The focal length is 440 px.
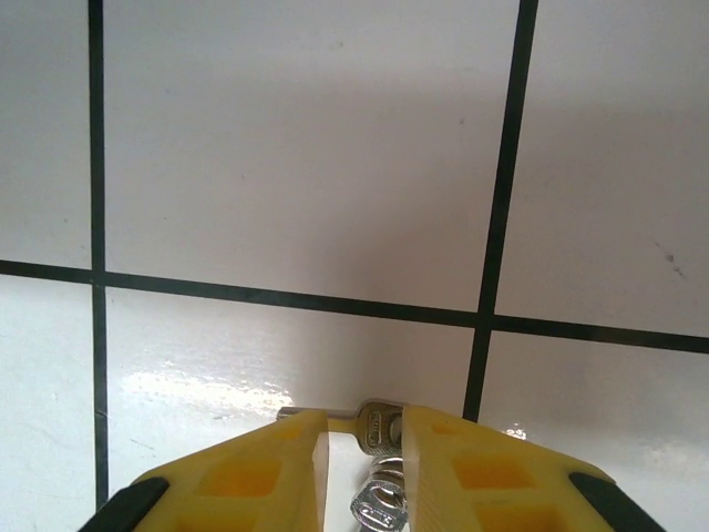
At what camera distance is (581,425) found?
10.7 cm

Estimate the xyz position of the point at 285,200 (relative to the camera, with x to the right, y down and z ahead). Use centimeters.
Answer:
(-1.7, -1.7, 10.6)

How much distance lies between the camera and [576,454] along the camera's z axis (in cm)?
10.8

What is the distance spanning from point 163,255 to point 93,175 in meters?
0.027

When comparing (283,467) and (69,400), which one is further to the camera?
(69,400)

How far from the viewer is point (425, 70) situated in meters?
0.098

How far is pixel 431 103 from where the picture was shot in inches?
3.89

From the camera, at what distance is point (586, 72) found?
94mm

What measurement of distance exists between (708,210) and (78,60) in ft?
0.496

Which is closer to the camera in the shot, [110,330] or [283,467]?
[283,467]

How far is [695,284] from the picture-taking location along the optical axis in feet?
0.324

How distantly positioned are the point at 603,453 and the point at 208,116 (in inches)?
5.00

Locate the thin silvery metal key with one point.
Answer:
[380,425]

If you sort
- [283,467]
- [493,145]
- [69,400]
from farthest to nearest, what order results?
[69,400]
[493,145]
[283,467]

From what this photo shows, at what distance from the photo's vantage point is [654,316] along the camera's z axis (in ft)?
0.332

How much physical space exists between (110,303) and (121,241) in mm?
17

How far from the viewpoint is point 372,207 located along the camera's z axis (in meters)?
0.104

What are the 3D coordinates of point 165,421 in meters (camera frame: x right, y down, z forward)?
(-0.052, 0.041, 0.119)
